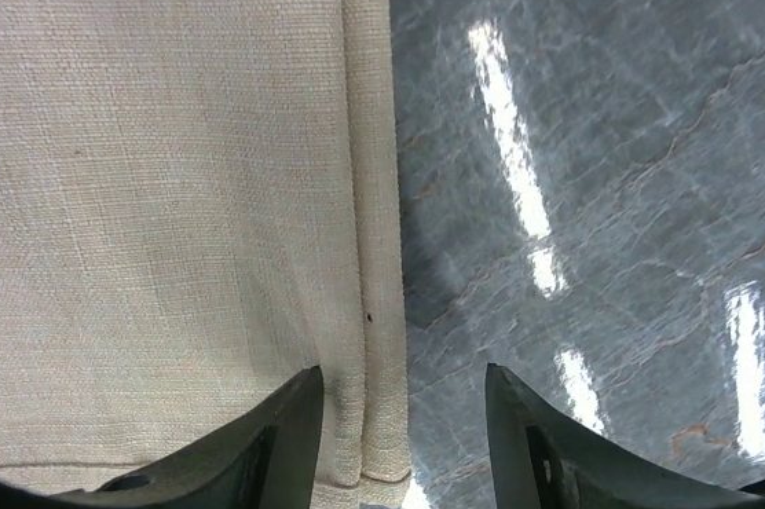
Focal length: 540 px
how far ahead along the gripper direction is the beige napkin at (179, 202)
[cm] 2.6 centimetres
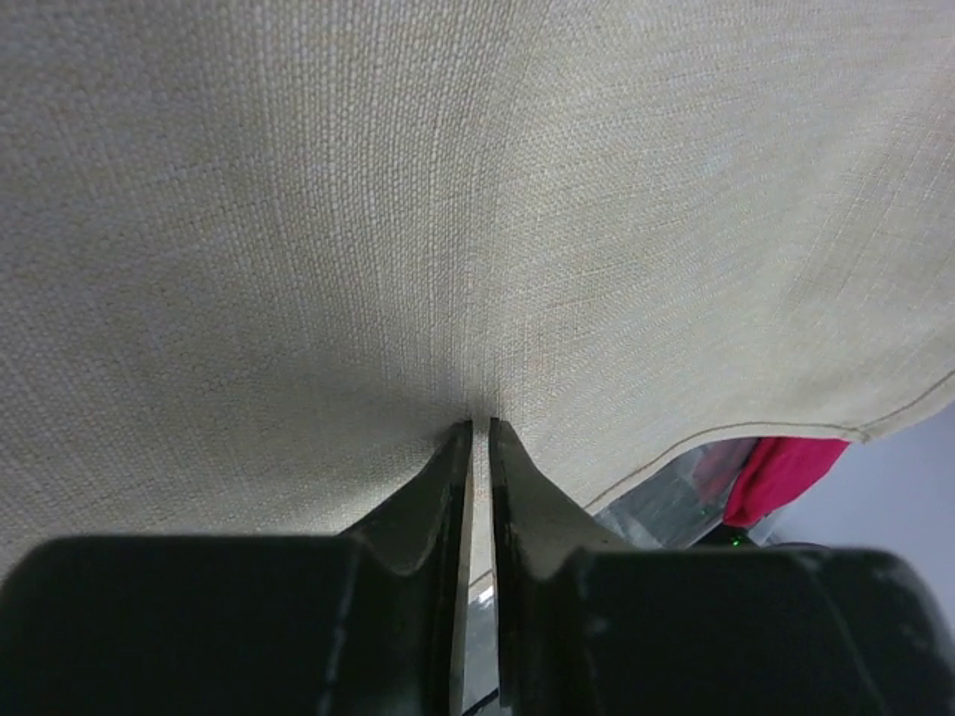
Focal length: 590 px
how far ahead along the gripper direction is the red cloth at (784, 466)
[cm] 11.7 centimetres
